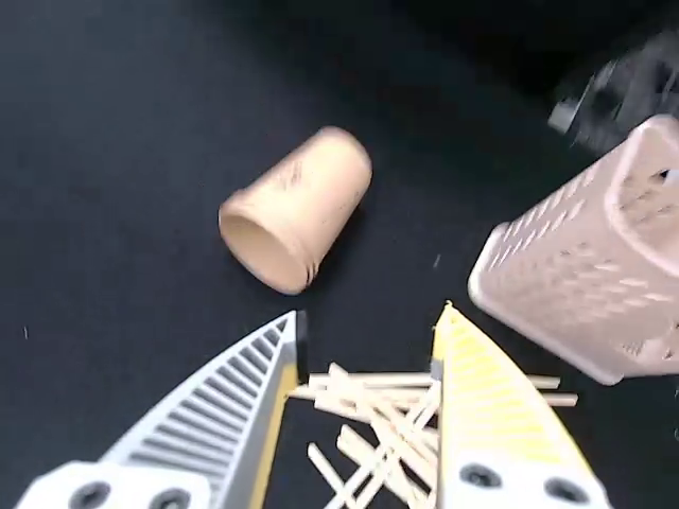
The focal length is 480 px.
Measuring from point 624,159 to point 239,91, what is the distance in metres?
0.296

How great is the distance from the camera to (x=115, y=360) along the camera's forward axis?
0.329 m

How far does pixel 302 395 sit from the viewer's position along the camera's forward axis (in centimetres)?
34.0

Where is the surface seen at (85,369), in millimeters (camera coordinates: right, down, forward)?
(-163, 81, 324)

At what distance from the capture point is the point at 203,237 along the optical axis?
36.9 centimetres

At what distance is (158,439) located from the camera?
85 millimetres

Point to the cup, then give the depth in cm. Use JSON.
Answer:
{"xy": [297, 211], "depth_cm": 32.1}

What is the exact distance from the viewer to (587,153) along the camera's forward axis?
0.458m

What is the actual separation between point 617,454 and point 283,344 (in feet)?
1.204

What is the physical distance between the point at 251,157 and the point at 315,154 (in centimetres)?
7.0

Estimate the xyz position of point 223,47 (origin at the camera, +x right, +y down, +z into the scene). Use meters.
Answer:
(-0.093, -0.178, 0.429)

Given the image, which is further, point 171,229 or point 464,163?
point 464,163

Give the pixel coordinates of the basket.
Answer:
(593, 276)

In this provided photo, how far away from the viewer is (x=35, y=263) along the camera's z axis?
342 mm

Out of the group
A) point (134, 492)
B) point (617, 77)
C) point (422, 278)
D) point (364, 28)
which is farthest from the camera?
point (617, 77)

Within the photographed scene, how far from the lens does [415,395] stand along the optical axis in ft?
1.153

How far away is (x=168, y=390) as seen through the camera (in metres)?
0.329

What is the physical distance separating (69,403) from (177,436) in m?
0.279

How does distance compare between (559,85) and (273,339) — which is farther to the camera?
(559,85)
